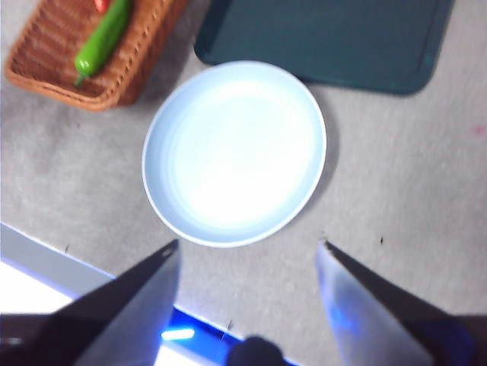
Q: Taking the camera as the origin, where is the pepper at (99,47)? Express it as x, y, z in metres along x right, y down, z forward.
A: [-0.187, -0.167, 0.430]
